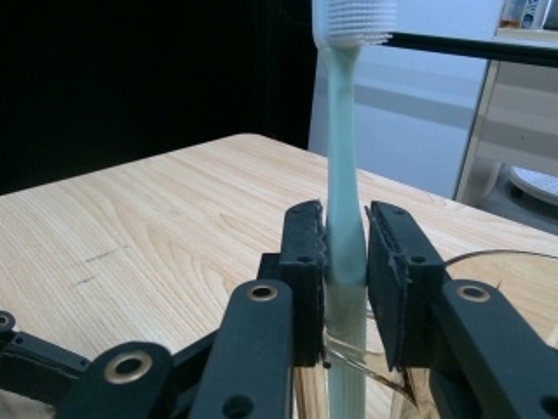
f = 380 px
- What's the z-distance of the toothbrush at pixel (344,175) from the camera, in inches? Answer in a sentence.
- The depth is 3.9 in.
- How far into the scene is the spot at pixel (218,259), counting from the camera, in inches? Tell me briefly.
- Somewhere near 11.0 in.
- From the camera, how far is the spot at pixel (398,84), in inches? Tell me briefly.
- 53.5 in or so.
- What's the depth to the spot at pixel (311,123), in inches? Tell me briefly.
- Somewhere near 62.3 in.
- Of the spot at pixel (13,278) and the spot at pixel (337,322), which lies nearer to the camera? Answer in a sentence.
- The spot at pixel (337,322) is closer.
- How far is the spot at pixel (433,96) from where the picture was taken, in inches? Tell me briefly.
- 50.9 in.
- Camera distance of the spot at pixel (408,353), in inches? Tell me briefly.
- Looks like 3.0 in.
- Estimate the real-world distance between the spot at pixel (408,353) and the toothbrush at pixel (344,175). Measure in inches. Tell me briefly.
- 1.8 in
